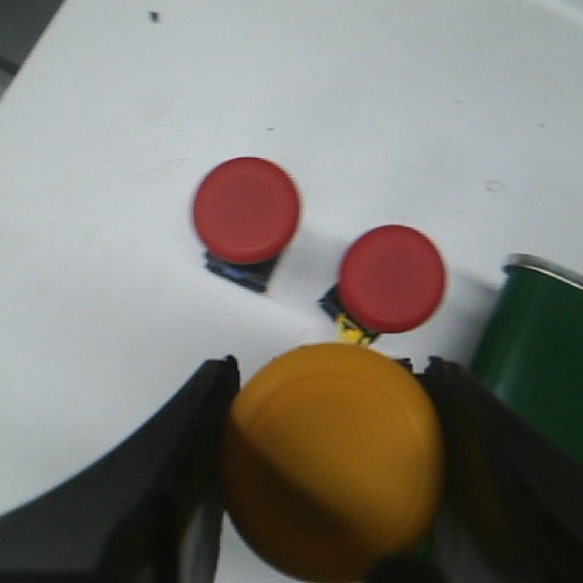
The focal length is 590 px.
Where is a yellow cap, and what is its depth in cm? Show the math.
Pixel: (333, 452)
Endpoints: (222, 462), (442, 462)
Size in the image = 442 - 222 = 220 px
Real size ~ 3.8 cm
Depth = focal length * real size / size in the image = 590 * 3.8 / 220 = 10.2 cm
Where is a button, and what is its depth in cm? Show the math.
Pixel: (247, 203)
Endpoints: (193, 210), (299, 210)
Size in the image = 299 - 193 = 106 px
Real size ~ 3.7 cm
Depth = focal length * real size / size in the image = 590 * 3.7 / 106 = 20.6 cm
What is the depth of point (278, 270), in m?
0.280
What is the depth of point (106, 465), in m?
0.081
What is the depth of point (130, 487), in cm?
7.3
